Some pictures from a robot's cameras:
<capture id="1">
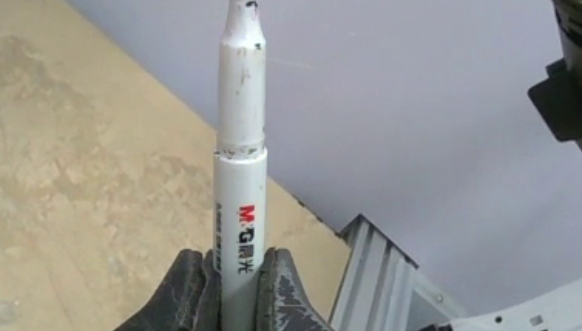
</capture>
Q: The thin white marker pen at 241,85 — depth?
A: 0.110 m
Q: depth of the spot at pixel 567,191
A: 0.733 m
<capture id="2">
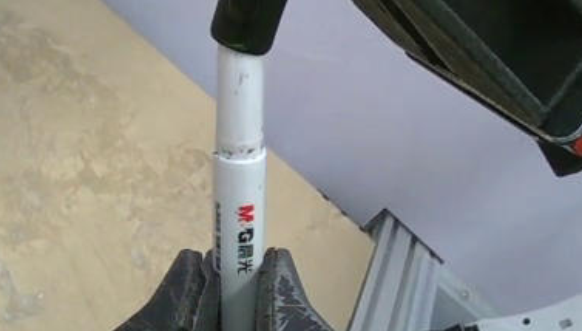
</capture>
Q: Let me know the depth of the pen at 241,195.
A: 0.118 m
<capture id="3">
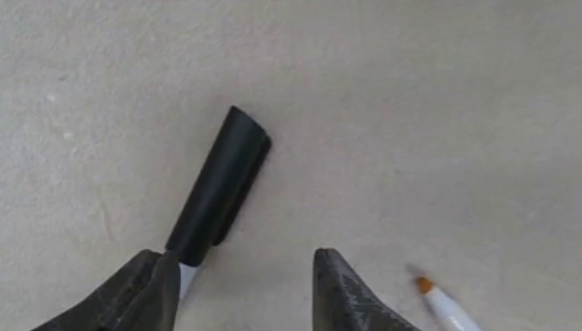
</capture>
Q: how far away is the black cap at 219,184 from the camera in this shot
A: 0.174 m
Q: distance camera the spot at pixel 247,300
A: 0.185 m
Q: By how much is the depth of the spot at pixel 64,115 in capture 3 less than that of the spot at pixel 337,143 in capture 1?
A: 0.607 m
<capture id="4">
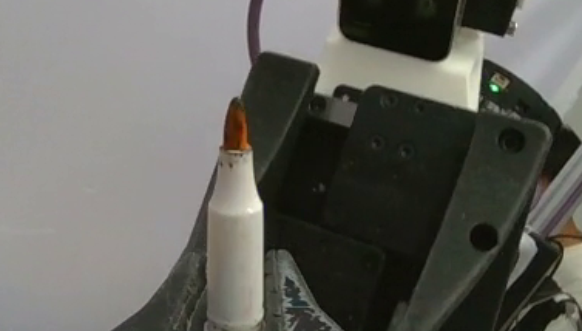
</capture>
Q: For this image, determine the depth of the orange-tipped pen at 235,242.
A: 0.100 m
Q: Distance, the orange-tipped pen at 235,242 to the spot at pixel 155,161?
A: 0.643 m
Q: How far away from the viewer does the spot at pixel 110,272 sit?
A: 0.753 m
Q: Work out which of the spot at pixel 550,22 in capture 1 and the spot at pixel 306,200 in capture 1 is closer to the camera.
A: the spot at pixel 550,22 in capture 1
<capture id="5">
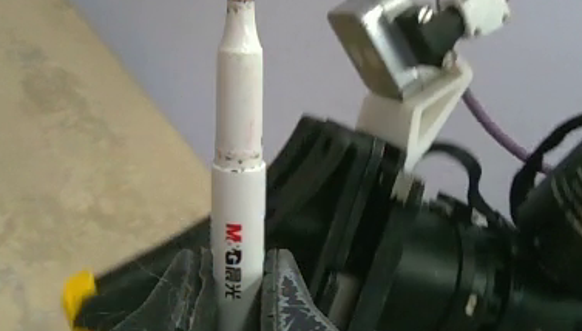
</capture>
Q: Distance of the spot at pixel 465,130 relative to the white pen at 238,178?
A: 0.669 m
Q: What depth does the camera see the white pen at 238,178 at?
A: 0.117 m
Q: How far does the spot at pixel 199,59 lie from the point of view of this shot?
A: 0.796 m
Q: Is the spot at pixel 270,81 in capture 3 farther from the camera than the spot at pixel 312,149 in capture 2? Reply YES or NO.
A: NO
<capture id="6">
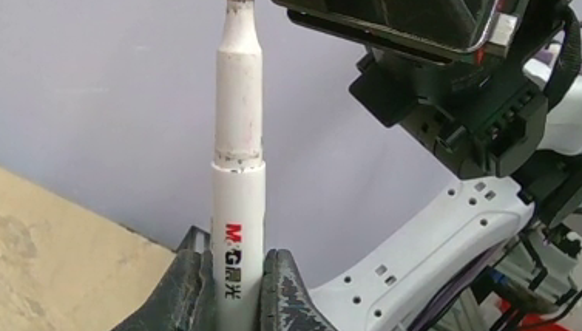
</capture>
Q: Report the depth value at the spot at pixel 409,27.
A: 0.159 m
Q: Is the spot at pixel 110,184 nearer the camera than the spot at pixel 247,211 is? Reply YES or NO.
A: NO
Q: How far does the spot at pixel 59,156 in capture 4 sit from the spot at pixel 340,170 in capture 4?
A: 0.556 m
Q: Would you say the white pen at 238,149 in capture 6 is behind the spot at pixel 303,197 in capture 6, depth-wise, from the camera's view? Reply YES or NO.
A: NO
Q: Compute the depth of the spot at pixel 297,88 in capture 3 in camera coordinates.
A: 0.178 m
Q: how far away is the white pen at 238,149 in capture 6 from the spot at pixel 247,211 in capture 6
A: 0.011 m
